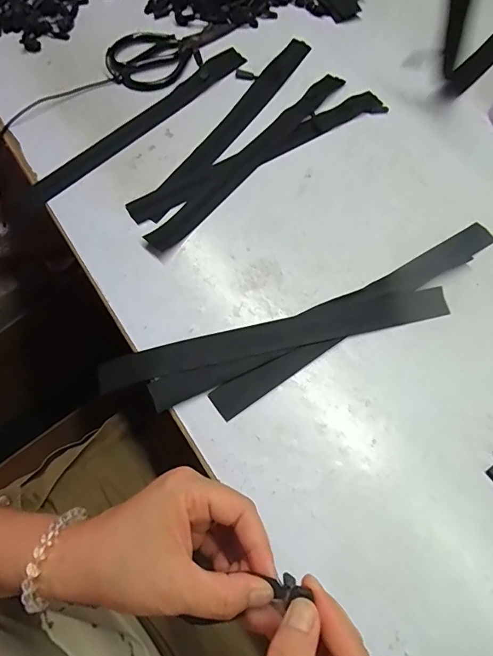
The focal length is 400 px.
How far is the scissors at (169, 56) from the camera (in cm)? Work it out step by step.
Opposite edges: (108, 47), (231, 32)
Actual size across the line of sight ≈ 17.0 cm
Size in pixels = √((231 - 108)² + (47 - 32)²) = 124 px
Depth = focal length · actual size / size in pixels = 400 · 17.0 / 124 = 54.8 cm
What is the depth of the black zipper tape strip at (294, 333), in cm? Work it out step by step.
Opposite edges: (99, 375), (444, 296)
Actual size across the line of sight ≈ 34.7 cm
Size in pixels = √((444 - 99)² + (375 - 296)²) = 354 px
Depth = focal length · actual size / size in pixels = 400 · 34.7 / 354 = 39.2 cm
